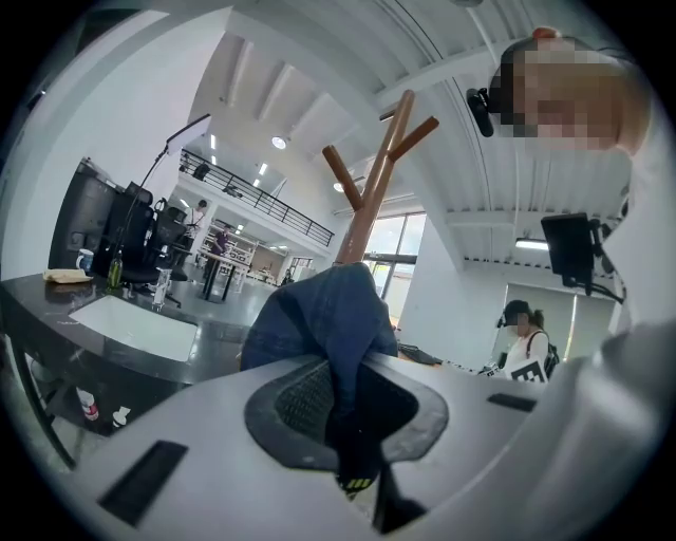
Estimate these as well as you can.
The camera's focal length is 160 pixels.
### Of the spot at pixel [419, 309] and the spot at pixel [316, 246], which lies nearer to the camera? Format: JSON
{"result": "spot at pixel [419, 309]"}

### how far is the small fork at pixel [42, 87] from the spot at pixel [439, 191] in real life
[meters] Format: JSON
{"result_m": null}

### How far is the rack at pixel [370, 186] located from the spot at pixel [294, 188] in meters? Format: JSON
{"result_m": 6.87}

